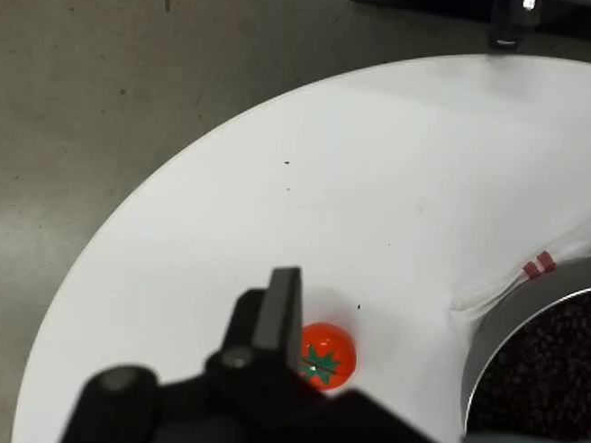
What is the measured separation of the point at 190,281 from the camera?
0.621 meters

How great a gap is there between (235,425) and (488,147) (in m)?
0.476

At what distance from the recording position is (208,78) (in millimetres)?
1404

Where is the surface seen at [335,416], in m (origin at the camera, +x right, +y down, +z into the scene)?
(0.006, 0.028, 0.094)

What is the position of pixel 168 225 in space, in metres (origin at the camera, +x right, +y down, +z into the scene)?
(-0.115, 0.004, 0.615)

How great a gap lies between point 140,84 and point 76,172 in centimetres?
24.7

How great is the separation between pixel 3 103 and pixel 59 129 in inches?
5.28

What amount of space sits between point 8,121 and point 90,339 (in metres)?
1.010

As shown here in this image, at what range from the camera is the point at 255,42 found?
4.492 feet

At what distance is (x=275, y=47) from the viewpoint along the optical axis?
136.3 cm

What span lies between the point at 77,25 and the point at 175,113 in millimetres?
271

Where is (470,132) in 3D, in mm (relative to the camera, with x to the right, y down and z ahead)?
(147, -75, 544)

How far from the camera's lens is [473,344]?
0.562 meters

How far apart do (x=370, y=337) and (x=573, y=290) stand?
0.191m

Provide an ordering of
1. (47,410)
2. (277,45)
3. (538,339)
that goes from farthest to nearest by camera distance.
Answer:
(277,45) > (47,410) > (538,339)

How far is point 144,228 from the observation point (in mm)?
620

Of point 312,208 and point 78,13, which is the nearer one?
point 312,208

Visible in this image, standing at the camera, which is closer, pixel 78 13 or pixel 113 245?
pixel 113 245

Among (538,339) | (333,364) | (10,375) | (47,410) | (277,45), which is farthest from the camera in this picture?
(10,375)

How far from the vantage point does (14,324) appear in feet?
5.279

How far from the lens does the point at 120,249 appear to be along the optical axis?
0.629m

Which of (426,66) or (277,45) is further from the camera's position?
(277,45)

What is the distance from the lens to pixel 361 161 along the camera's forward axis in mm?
568
